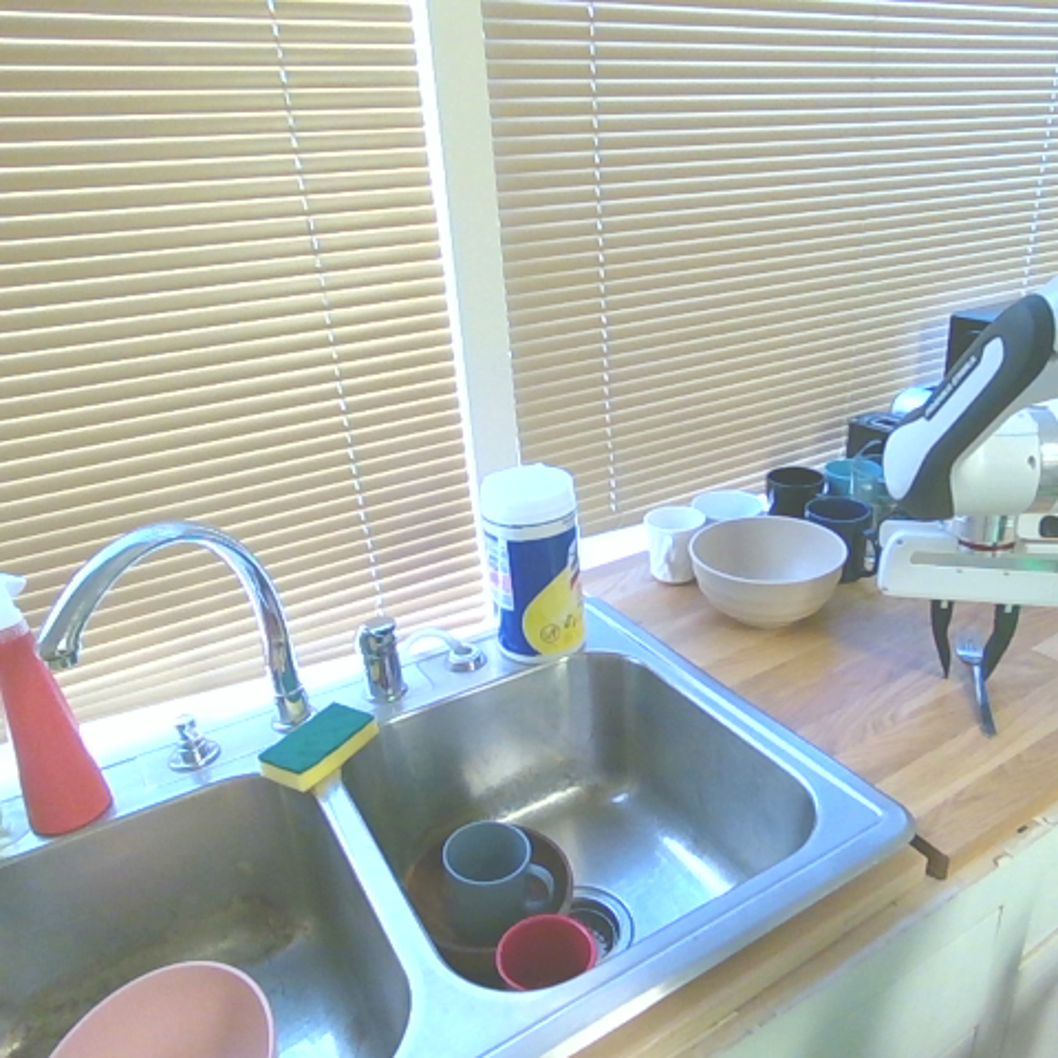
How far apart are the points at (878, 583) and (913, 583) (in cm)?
3.5
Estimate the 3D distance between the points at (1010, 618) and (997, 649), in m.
0.038
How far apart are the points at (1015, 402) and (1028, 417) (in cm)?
13.3
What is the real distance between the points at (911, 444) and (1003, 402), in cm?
11.3
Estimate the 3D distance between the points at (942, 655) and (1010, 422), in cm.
30.4
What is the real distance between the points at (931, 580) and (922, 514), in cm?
17.8
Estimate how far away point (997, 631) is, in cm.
90.8
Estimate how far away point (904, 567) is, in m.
0.903
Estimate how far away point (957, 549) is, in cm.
88.1
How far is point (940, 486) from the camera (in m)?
0.726
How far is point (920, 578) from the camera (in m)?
0.903
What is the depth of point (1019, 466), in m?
0.721
